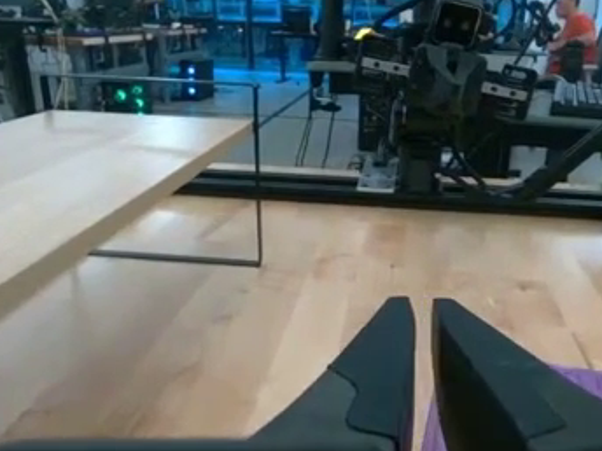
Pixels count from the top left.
Given the surface at [286, 25] and the surface at [373, 404], return the one closer to the camera.

surface at [373, 404]

Could you estimate how far the surface at [368, 228] is from the camera? [cm] Round it. Leave out the unit.

68

Could you estimate how far the surface at [16, 324] is from the camera? [cm] Round it. Leave out the unit.

48

